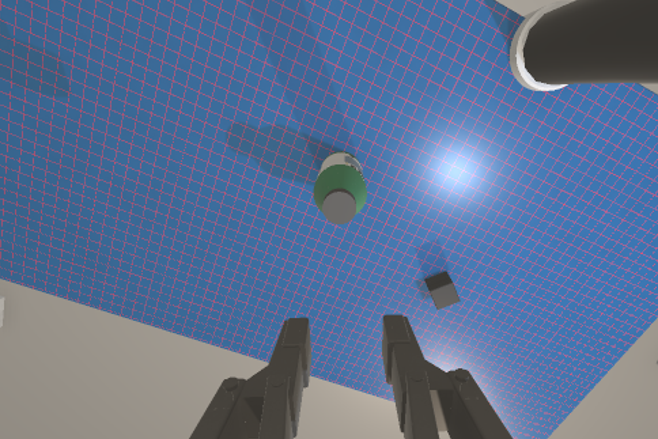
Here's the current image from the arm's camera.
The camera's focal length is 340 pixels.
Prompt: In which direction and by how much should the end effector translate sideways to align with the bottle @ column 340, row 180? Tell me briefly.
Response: About 2 millimetres left, I think.

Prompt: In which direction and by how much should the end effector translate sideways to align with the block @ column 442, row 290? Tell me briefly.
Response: About 139 millimetres right, I think.

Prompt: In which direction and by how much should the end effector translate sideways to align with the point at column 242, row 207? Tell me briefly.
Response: About 137 millimetres left, I think.

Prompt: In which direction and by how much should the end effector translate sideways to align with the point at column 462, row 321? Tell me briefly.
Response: About 190 millimetres right, I think.

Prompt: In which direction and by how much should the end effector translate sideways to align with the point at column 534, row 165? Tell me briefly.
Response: About 257 millimetres right, I think.

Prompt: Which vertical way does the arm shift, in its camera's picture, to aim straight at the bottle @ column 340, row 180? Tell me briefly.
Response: Direction: up.

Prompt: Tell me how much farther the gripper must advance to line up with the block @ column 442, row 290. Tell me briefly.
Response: Around 285 millimetres to go.

